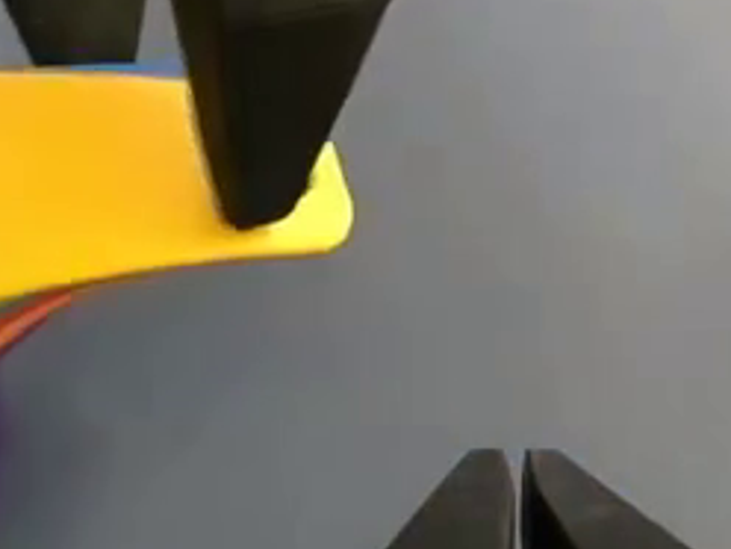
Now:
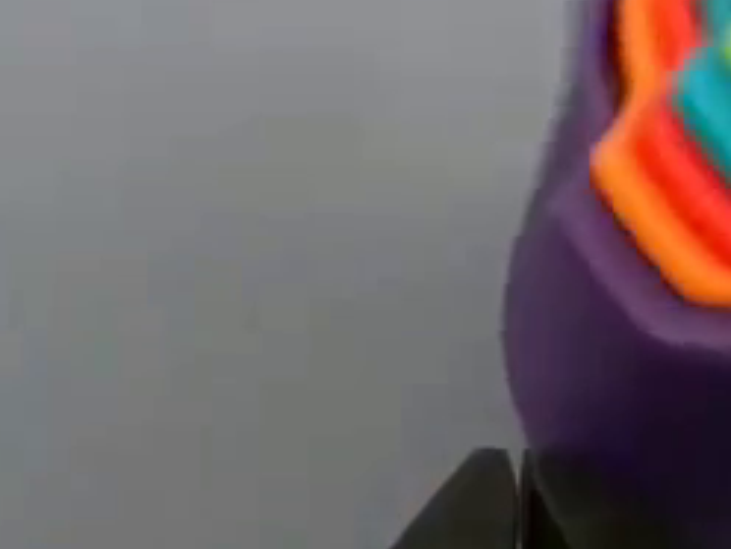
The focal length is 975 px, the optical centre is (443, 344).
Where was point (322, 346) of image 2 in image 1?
out of view
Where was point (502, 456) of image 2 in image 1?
on the gripper
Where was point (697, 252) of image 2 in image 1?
out of view
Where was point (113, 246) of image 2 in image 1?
out of view
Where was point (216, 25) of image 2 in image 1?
out of view
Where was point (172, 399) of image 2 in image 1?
out of view
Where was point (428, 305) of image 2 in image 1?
out of view
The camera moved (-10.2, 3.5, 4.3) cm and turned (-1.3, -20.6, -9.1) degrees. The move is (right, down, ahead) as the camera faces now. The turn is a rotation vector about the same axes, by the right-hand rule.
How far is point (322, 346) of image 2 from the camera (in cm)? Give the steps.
In image 1: out of view, so can't triangulate
Estimated depth: about 14.9 cm
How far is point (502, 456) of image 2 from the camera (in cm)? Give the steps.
In image 1: it moves with the camera, so can't triangulate
Estimated depth: about 10.6 cm
